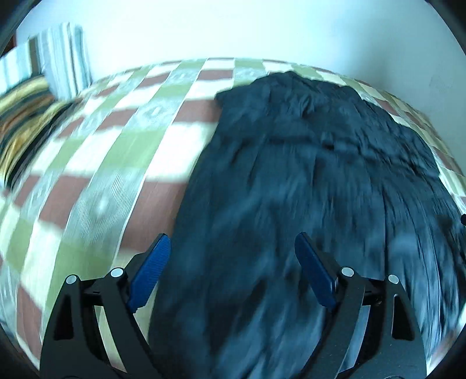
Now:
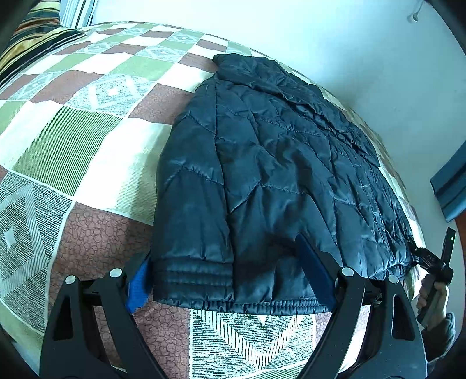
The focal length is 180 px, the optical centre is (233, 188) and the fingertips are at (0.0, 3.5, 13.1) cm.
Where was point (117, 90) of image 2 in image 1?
[104, 206]
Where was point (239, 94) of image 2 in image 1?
[246, 171]
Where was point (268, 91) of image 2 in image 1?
[291, 138]
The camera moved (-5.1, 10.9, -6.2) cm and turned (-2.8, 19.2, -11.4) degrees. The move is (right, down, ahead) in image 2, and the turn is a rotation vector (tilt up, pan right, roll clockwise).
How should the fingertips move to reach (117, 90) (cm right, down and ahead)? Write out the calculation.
In image 1: (104, 206)
Lens distortion: noticeable, but triangulation still works here
Without the rotation = (104, 206) rotated by (2.8, -19.2, 11.4) degrees = (-23, 159)
Disparity in x = -23 - 117 = -140 px
Pixels from centre = -23 - 233 = -256 px
Depth = (focal length * move right - pixels from centre * move ahead) / disparity = (180 * (-5.1) - (-256) * (-6.2)) / (-140) = (-918 - 1587.2) / (-140) = -2505.2 / (-140) = 17.9 cm
Right of the camera ≈ -15.8 cm
Down from the camera ≈ -13.3 cm
From the fingertips = (right, down, depth) - fingertips = (-15.8, -13.3, 17.9) - (0.0, 3.5, 13.1) = (-15.8, -16.8, 4.8) cm
Would closing now pinch that exact spot? no
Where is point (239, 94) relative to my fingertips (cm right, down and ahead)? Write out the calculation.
In image 1: (246, 171)
Lens distortion: too large to triangulate
Depth ≈ 23.1 cm
Right of the camera ≈ 0.8 cm
Down from the camera ≈ -13.4 cm
From the fingertips = (right, down, depth) - fingertips = (0.8, -13.4, 23.1) - (0.0, 3.5, 13.1) = (0.8, -16.9, 10.0) cm
Would closing now pinch that exact spot? no
